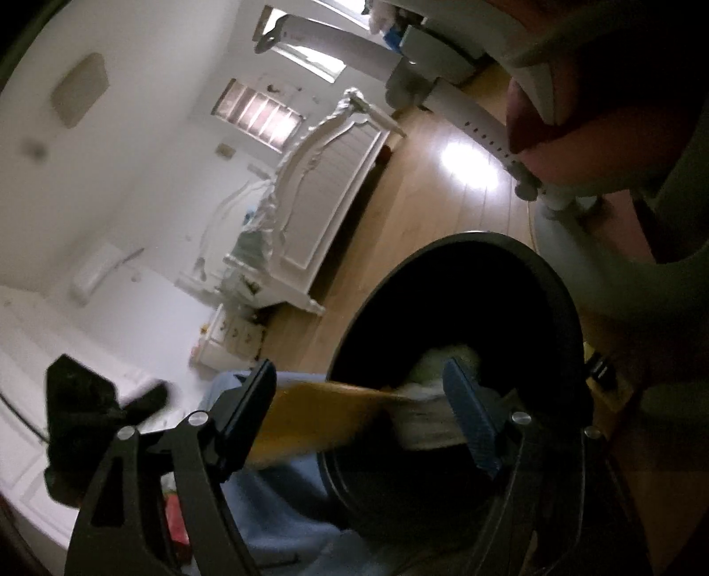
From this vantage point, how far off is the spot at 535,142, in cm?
26.6 cm.
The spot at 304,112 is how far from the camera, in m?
3.262 m.
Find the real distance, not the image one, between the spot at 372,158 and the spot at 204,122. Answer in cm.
301.5 cm.
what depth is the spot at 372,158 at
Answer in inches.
82.0 in.
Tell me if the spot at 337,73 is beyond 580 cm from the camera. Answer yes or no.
No.
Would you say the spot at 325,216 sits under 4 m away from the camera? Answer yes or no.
Yes.
